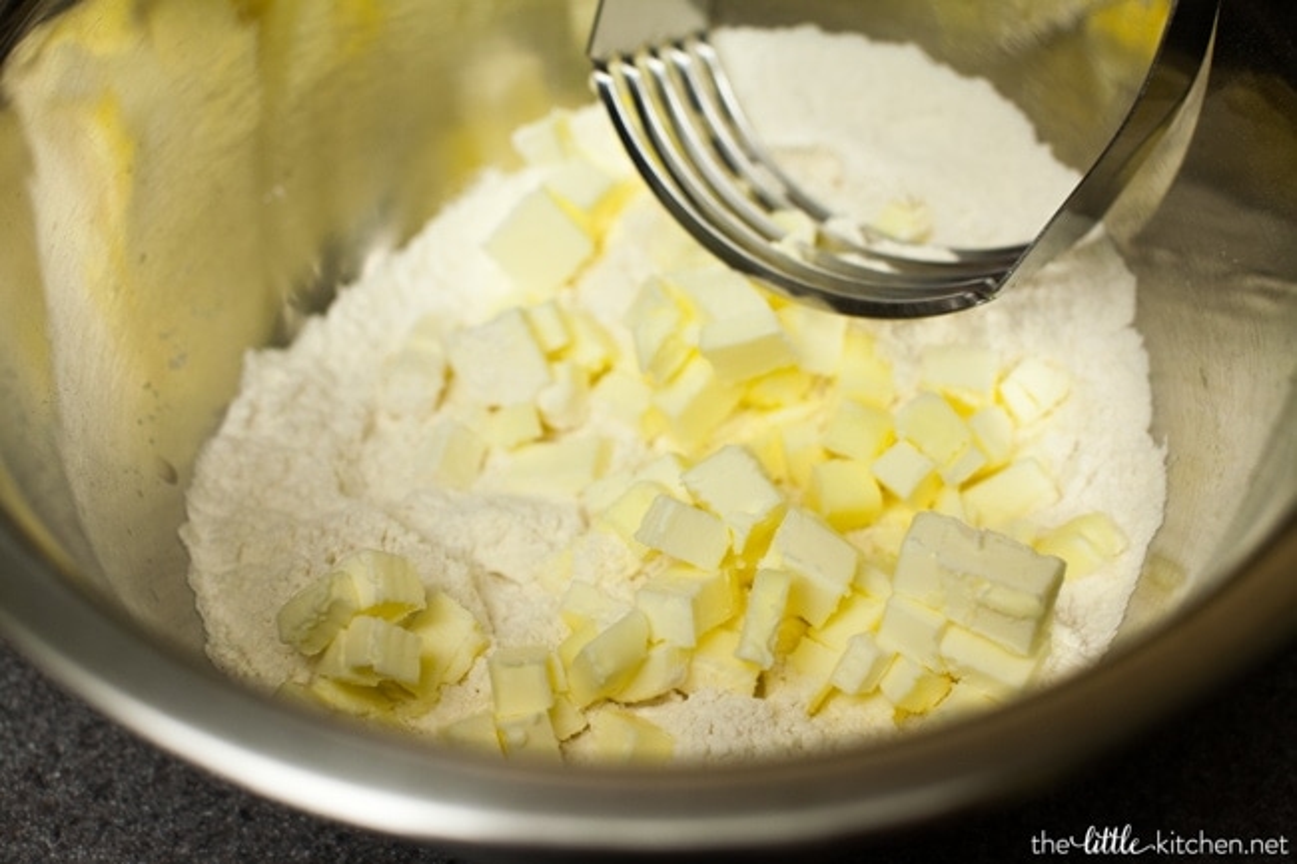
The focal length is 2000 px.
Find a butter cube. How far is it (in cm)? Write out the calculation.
Location: (980, 579)
Edge pixels: (904, 543), (1050, 615)
Size in pixels = √((1050 − 904)² + (615 − 543)²) = 163 px
True size ≈ 2.6 cm
Depth = focal length × true size / size in pixels = 2000 × 2.6 / 163 = 31.9 cm
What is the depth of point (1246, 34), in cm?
34.0
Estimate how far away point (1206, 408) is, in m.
0.342
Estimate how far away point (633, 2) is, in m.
0.389
